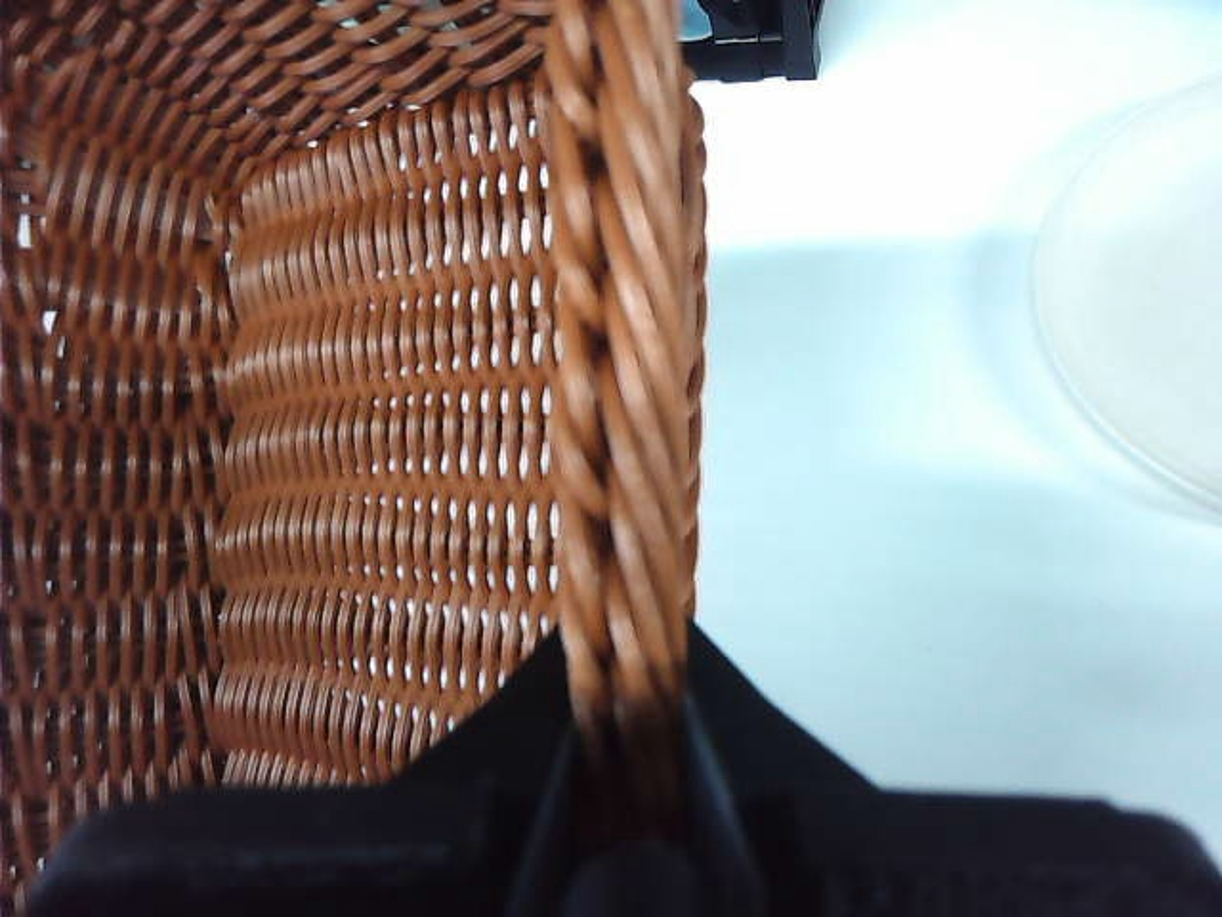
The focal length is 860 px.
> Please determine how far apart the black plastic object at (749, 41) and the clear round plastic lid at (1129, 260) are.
About 0.215 m.
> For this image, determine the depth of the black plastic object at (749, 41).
About 0.441 m.
